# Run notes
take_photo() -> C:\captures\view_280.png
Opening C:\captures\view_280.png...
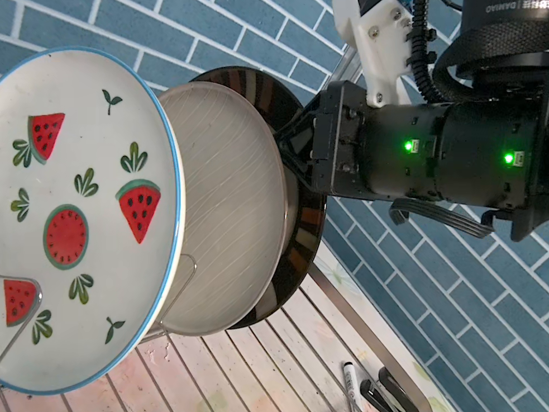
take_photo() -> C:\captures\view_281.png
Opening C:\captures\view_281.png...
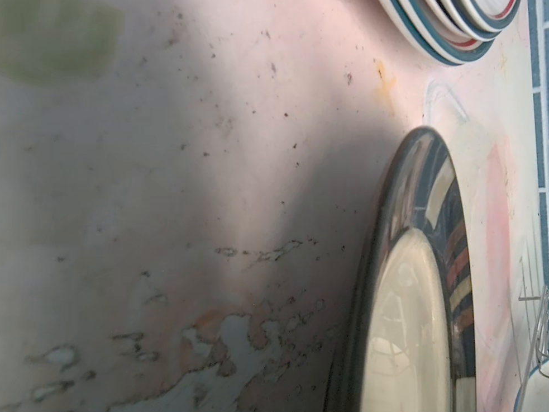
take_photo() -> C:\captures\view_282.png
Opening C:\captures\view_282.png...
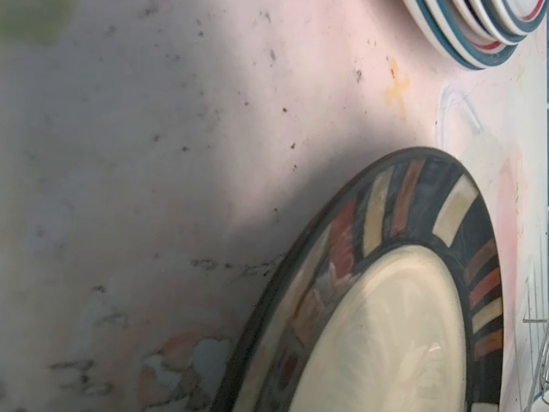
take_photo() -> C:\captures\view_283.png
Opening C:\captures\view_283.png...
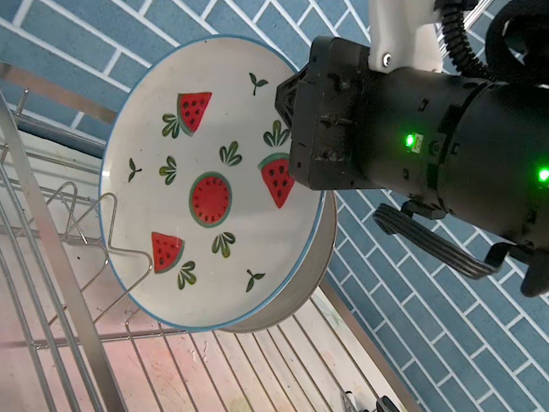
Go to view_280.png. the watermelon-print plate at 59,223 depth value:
28.0 centimeters
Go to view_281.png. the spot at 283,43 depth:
13.1 centimeters
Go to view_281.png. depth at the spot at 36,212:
8.2 centimeters
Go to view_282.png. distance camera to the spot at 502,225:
28.5 centimeters
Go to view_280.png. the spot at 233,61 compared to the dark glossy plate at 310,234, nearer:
the dark glossy plate at 310,234
